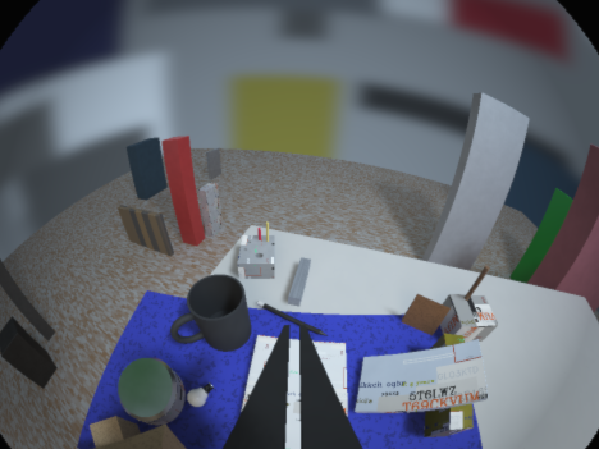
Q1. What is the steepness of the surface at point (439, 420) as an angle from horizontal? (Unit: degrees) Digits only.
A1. 90

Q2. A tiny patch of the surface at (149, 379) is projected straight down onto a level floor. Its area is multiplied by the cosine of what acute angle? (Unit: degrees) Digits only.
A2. 0

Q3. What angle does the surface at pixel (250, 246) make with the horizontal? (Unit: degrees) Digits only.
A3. 0

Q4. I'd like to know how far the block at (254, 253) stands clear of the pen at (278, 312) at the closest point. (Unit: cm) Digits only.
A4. 5

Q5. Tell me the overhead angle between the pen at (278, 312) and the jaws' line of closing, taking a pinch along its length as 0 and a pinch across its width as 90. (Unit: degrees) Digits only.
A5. 28

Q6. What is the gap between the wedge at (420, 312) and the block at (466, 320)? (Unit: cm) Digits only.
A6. 2

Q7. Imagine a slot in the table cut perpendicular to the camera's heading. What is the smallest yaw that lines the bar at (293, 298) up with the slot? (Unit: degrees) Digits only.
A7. 78

